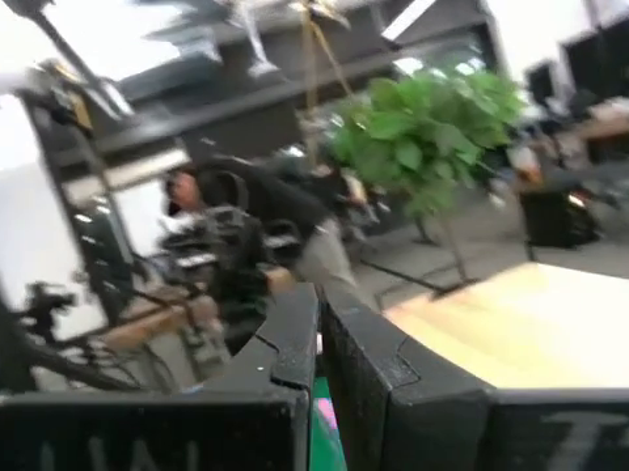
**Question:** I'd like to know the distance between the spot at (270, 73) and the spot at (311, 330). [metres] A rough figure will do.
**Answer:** My estimate is 2.46 metres.

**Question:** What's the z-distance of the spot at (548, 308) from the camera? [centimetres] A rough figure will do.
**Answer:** The camera is 32 centimetres from the spot at (548, 308).

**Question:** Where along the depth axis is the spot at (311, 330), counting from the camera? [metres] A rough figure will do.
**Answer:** Roughly 0.08 metres.

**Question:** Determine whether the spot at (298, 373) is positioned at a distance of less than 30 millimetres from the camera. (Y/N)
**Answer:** N

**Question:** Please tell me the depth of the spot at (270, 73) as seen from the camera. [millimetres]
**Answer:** Maybe 2349 millimetres.

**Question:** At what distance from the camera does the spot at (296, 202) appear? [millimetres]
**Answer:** 677 millimetres from the camera.

